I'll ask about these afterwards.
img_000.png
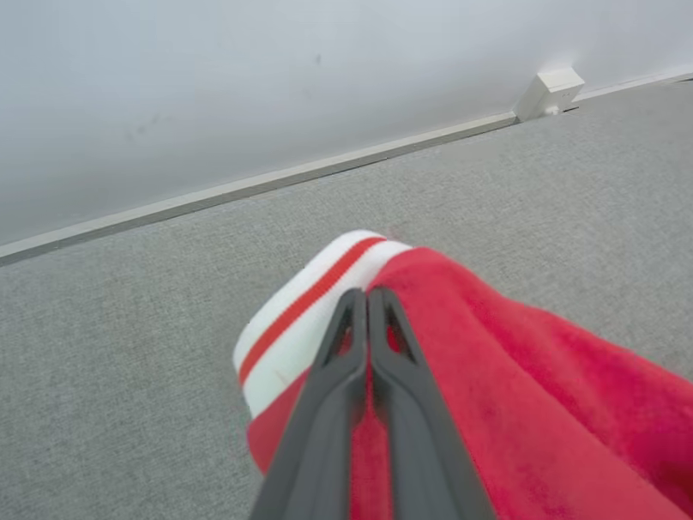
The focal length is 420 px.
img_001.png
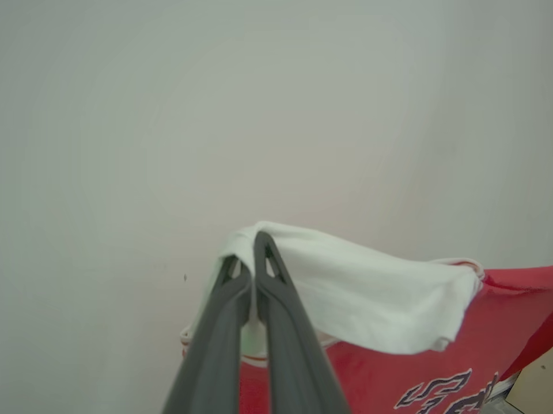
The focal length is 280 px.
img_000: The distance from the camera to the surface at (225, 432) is 18.4 centimeters.
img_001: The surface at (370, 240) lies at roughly 45.0 centimeters from the camera.
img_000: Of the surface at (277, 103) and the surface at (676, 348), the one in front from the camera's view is the surface at (676, 348).
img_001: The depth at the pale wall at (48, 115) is 23.3 centimeters.
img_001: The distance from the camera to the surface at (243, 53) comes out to 30.1 centimeters.
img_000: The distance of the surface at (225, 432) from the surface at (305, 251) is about 10.5 centimeters.
